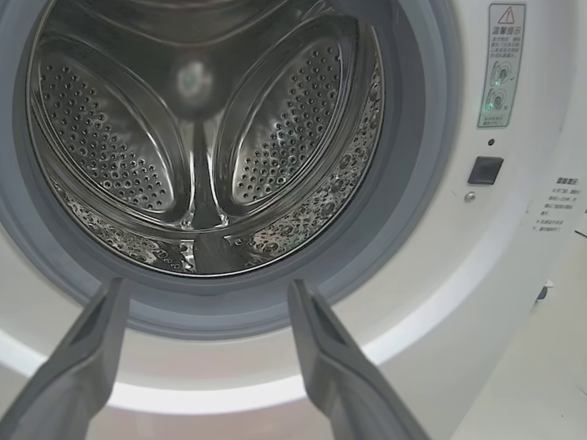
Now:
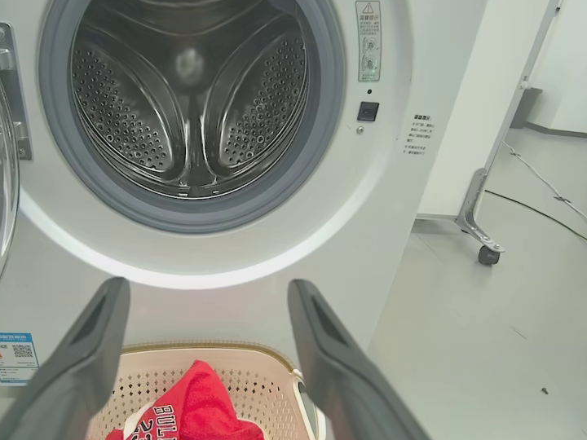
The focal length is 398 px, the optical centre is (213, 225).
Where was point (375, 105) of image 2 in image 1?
[497, 162]
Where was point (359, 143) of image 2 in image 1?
[467, 215]
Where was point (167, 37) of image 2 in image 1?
[166, 48]
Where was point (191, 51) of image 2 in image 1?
[197, 66]
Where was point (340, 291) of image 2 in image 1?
[416, 403]
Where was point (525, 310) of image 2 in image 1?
[584, 360]
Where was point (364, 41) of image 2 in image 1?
[493, 68]
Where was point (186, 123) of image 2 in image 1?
[190, 154]
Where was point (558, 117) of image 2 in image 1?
hidden
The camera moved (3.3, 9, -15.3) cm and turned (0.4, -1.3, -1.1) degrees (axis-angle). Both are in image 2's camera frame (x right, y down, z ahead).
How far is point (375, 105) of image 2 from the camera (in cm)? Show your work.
Same point in image 1: (497, 162)
Lens distortion: small
Without the rotation = (497, 162) rotated by (-0.4, 1.3, 1.1) degrees = (512, 169)
Parallax in x = 512 − 375 = 137 px
Pixels from centre = 512 − 213 = 299 px
Depth = (focal length × move right − pixels from centre × move ahead) ÷ parallax = (398 × 3.3 − 299 × (-15.3)) ÷ 137 = (1313.4 − (-4574.7)) ÷ 137 = 5888.1 ÷ 137 = 43.0 cm
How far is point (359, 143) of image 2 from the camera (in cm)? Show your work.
Same point in image 1: (467, 215)
Lens distortion: small
Without the rotation = (467, 215) rotated by (-0.4, 1.3, 1.1) degrees = (480, 223)
Parallax in x = 480 − 359 = 121 px
Pixels from centre = 480 − 213 = 267 px
Depth = (focal length × move right − pixels from centre × move ahead) ÷ parallax = (398 × 3.3 − 267 × (-15.3)) ÷ 121 = (1313.4 − (-4085.1)) ÷ 121 = 5398.5 ÷ 121 = 44.6 cm
